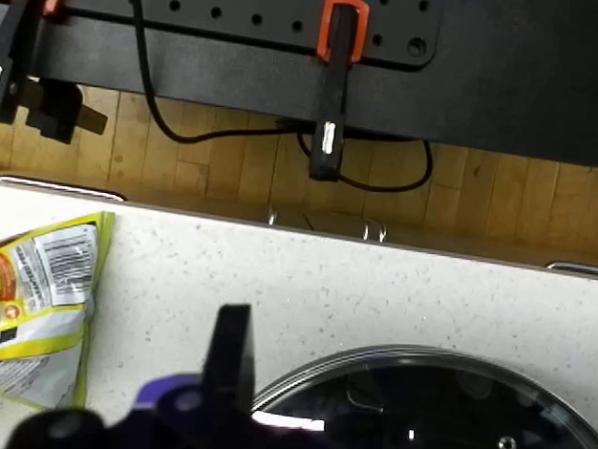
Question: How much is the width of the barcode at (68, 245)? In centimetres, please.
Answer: 2.7

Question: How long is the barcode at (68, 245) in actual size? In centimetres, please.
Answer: 4.2

